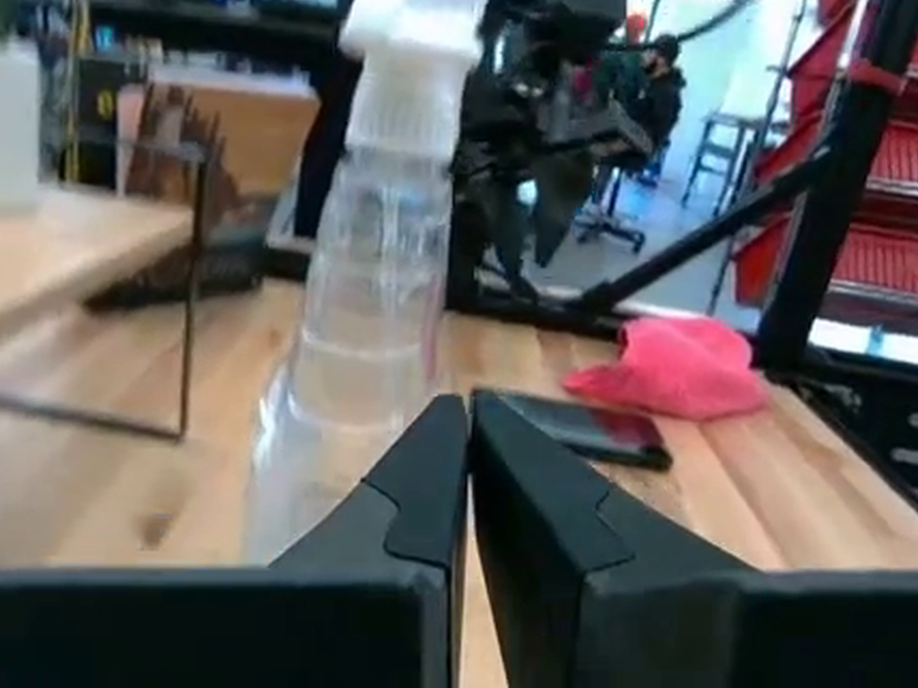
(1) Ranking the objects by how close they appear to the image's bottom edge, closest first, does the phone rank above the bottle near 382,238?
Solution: yes
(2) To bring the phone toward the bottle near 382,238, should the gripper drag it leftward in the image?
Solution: yes
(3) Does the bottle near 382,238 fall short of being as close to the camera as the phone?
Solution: no
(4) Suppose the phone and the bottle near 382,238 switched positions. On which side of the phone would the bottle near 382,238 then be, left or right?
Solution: right
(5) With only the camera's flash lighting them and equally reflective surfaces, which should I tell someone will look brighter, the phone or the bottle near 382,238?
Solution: the bottle
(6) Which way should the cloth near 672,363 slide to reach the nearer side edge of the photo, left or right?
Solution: right
